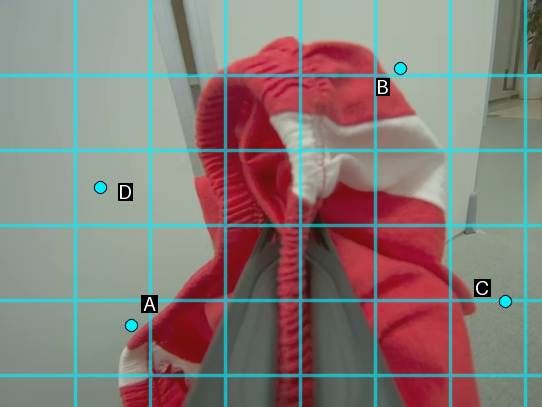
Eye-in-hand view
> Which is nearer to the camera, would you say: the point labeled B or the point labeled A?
the point labeled A
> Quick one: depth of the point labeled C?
0.415 m
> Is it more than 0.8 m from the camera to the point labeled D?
no
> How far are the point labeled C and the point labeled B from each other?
0.590 m
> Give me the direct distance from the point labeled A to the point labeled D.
0.292 m
